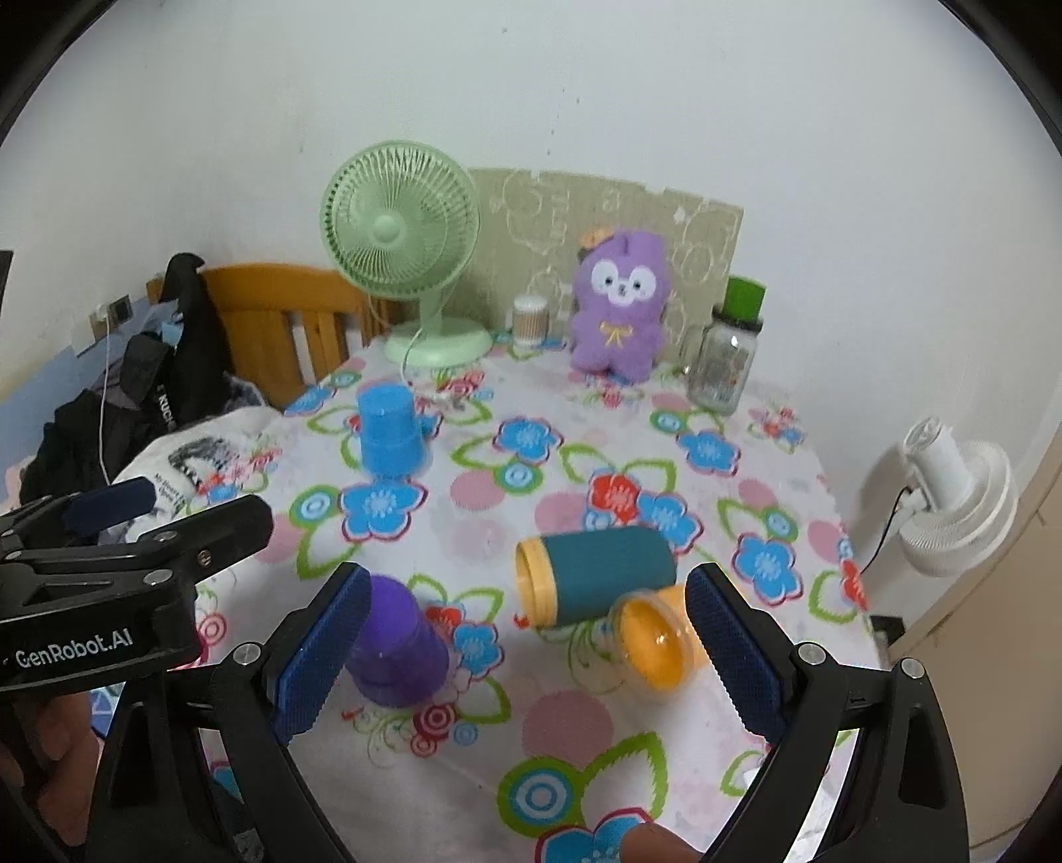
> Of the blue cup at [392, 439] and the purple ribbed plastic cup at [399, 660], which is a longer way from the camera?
It's the blue cup.
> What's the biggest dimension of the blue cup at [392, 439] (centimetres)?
About 9.1 cm.
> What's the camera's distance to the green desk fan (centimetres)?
Around 40.3 cm.
